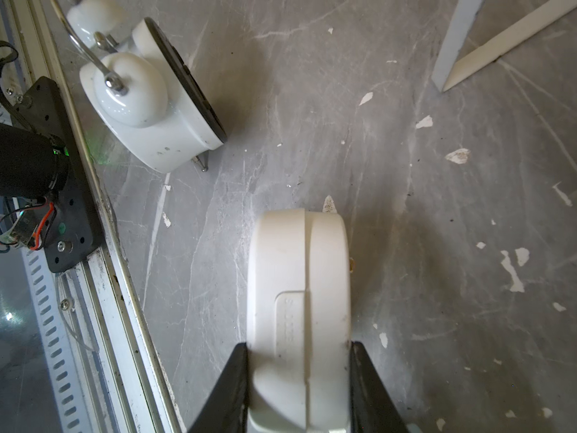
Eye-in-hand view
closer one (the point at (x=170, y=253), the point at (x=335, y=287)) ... The point at (x=335, y=287).
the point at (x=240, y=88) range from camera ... 21.0 centimeters.
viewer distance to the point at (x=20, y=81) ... 30.1 centimeters.
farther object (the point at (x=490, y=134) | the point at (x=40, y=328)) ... The point at (x=40, y=328).
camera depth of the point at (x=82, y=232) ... 24.1 centimeters.
